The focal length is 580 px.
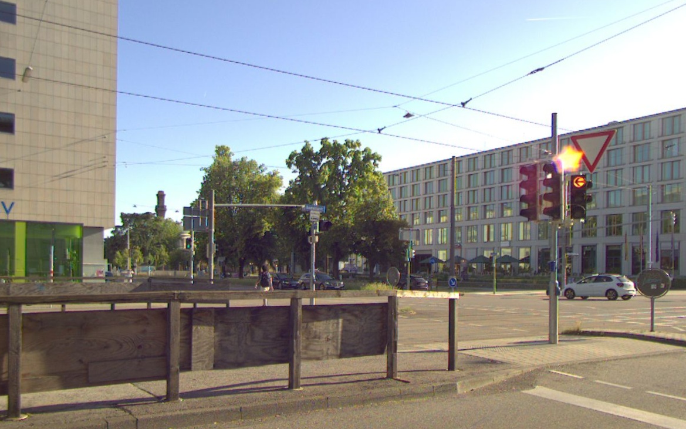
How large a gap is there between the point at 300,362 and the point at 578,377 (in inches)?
148

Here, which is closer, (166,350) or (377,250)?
(166,350)

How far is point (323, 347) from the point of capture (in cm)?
668

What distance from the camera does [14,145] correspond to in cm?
3487

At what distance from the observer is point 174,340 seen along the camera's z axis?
18.3 feet

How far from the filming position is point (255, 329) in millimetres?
6163

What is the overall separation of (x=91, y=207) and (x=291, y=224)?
34561 mm

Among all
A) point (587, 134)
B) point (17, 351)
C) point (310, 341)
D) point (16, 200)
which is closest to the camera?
point (17, 351)

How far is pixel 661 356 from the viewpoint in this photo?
9994 millimetres

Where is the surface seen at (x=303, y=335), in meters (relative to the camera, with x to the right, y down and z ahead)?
(-0.46, 1.34, 6.56)

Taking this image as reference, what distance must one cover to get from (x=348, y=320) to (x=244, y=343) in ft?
4.66

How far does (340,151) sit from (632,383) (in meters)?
60.9

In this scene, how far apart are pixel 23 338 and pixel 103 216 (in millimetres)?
35449

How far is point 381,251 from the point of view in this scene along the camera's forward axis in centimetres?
6201

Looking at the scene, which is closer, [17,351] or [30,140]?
[17,351]

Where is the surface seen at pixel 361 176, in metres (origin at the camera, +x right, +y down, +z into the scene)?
(1.90, -3.95, 65.62)

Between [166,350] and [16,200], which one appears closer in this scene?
[166,350]

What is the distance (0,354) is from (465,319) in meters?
13.8

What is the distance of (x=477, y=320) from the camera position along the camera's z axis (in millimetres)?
16540

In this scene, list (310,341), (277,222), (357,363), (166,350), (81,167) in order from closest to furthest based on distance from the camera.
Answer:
(166,350) < (310,341) < (357,363) < (81,167) < (277,222)

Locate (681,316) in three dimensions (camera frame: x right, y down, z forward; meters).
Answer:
(10.56, 3.13, 19.00)

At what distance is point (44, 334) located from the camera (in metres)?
4.93

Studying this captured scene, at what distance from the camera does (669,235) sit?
8183 cm
